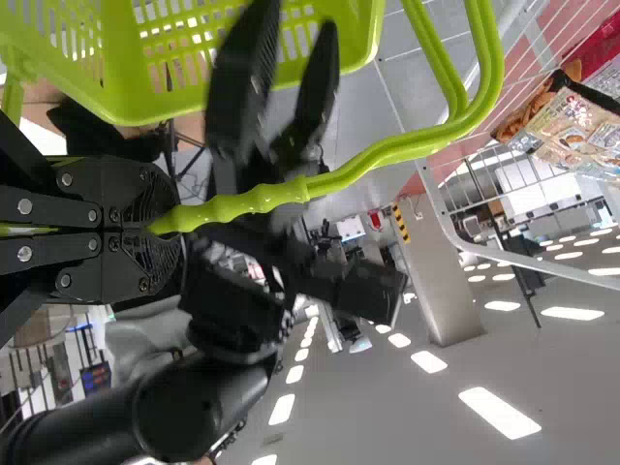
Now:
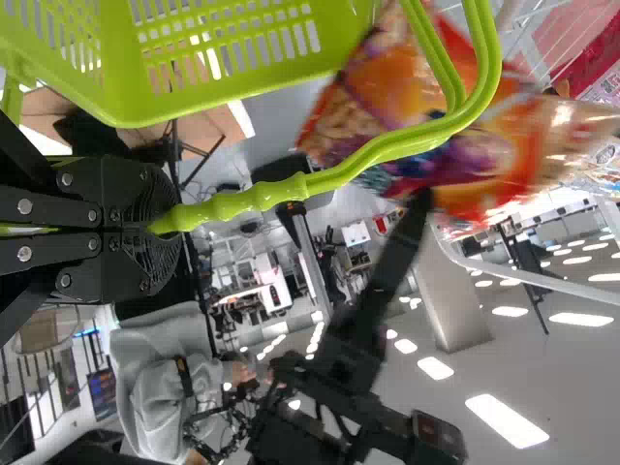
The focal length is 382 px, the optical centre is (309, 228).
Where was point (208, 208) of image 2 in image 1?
moved
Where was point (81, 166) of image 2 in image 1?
on the gripper
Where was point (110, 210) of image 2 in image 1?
on the gripper
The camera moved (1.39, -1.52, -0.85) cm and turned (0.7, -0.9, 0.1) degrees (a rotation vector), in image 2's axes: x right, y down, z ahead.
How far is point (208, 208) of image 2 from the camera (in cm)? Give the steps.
In image 1: it moved, so can't triangulate
Depth ≈ 18.2 cm
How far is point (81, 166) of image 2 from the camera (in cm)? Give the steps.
In image 1: it moves with the camera, so can't triangulate
Depth ≈ 13.7 cm
